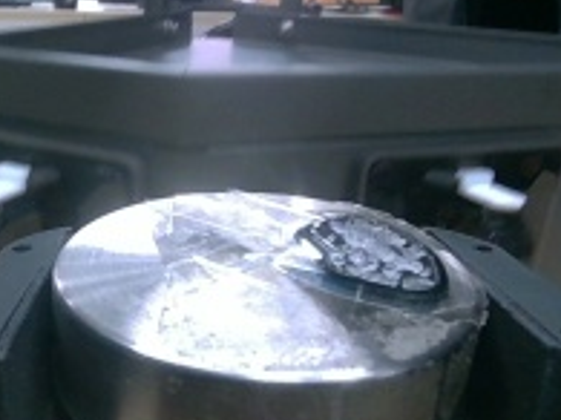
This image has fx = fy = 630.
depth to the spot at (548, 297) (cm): 9
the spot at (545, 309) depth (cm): 8
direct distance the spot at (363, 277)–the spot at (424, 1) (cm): 170
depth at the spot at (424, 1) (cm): 166
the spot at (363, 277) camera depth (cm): 8
